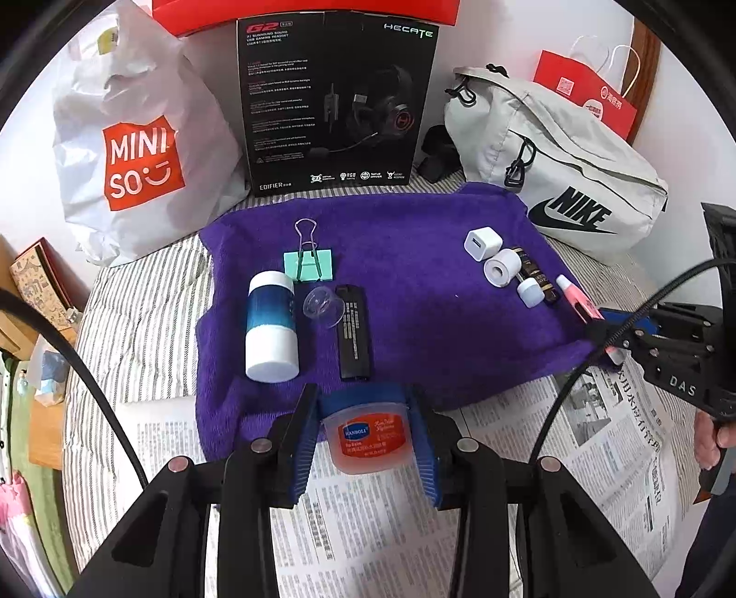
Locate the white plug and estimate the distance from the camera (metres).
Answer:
[481, 243], 0.266 metres

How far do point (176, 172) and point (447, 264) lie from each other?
27.5cm

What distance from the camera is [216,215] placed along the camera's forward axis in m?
0.293

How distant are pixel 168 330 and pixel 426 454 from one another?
0.236 m

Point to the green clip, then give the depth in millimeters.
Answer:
[308,264], 238 millimeters

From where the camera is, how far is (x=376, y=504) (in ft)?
0.472

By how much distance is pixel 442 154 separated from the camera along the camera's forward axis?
0.388m

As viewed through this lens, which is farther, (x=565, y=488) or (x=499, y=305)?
(x=499, y=305)

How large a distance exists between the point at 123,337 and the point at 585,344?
42.1cm

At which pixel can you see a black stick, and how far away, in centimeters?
(352, 333), 20.3 centimeters

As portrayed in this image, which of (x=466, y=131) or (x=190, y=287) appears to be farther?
(x=466, y=131)

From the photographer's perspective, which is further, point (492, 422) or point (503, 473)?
point (492, 422)

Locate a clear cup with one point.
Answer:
(322,306)

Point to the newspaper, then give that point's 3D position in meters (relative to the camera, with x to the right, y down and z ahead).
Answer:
[368, 529], at (0.001, 0.141, 0.133)

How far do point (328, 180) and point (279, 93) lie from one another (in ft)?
0.442

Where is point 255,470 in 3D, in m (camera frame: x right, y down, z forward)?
(-0.030, 0.046, 0.062)

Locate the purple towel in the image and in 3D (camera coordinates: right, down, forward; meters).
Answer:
(414,322), at (0.038, 0.018, 0.227)

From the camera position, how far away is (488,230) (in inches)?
10.83

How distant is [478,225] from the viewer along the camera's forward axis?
31.1 cm

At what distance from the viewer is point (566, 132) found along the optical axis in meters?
0.257

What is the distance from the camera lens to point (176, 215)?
23.6 cm

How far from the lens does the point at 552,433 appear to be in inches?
6.97

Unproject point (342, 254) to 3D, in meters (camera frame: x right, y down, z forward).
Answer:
(-0.024, -0.042, 0.267)
